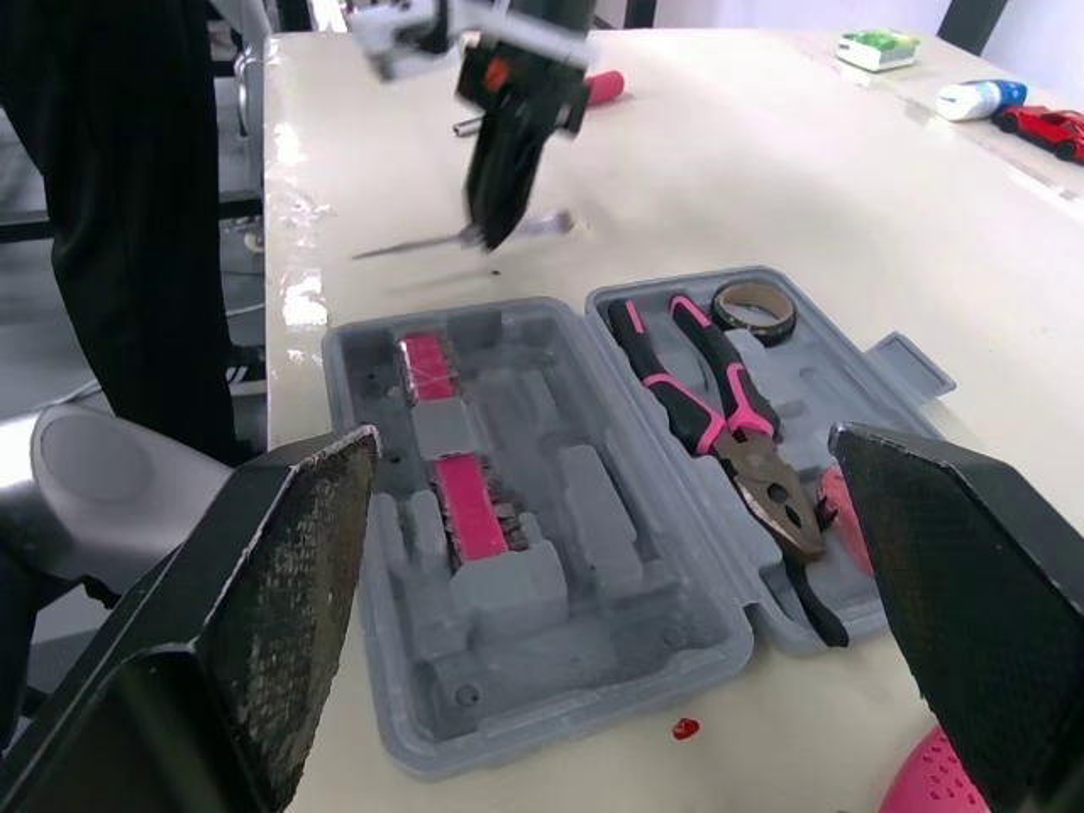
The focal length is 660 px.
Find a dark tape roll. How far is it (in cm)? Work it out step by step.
Pixel: (735, 297)
Endpoints: (715, 294), (795, 326)
Span in the image = √((795 - 715)² + (326 - 294)²) = 86 px
True span ≈ 4.4 cm
Depth = focal length × true span / span in the image = 660 × 4.4 / 86 = 33.8 cm
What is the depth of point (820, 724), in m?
0.208
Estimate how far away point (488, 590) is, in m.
0.219
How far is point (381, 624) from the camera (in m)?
0.204
